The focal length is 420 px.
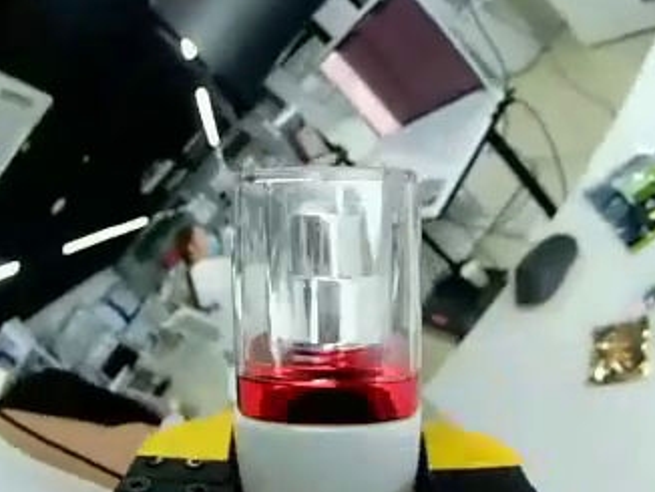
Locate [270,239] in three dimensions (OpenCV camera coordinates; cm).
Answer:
(-1.1, -0.1, 8.1)

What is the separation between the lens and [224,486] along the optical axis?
7.3 cm

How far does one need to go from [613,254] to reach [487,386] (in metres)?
0.199

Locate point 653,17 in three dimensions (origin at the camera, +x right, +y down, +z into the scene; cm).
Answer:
(195.0, -133.8, 169.0)

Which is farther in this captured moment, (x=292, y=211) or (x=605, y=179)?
(x=605, y=179)

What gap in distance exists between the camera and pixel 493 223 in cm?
205.7

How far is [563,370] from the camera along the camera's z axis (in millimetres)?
345

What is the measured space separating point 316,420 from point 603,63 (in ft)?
9.830

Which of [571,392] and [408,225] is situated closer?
[408,225]

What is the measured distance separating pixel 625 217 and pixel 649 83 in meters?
0.300

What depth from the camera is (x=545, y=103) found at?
2.532 m

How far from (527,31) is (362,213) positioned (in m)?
3.834

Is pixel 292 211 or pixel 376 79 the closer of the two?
pixel 292 211

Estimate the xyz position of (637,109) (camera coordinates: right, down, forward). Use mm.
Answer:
(464, -198, 486)

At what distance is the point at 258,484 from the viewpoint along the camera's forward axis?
0.257ft

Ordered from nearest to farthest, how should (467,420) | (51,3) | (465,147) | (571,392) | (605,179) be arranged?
(571,392) → (467,420) → (605,179) → (465,147) → (51,3)

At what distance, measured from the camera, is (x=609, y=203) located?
0.431 metres

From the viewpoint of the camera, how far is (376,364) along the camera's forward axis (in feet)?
0.262

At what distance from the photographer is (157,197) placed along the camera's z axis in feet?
16.329

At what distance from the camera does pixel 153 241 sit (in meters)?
4.999

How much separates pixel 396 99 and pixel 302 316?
2.475 feet

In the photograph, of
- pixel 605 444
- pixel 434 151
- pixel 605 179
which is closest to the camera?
pixel 605 444

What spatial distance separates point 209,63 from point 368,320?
93.8 centimetres
